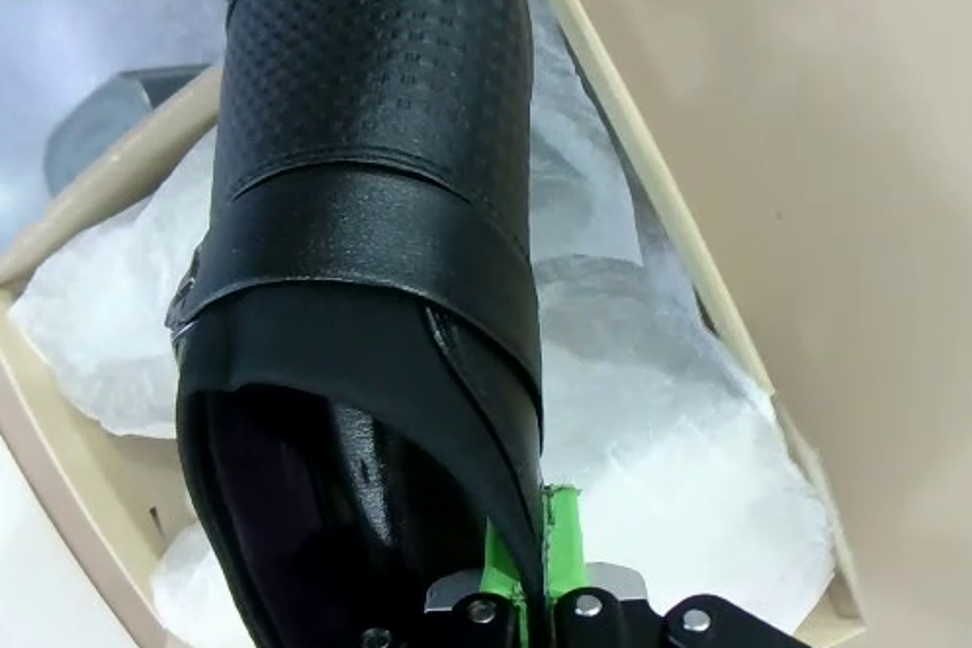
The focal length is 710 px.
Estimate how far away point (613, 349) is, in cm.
29.3
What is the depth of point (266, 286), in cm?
10.4
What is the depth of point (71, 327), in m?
0.306
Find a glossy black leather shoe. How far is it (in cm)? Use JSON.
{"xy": [356, 306], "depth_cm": 10.4}
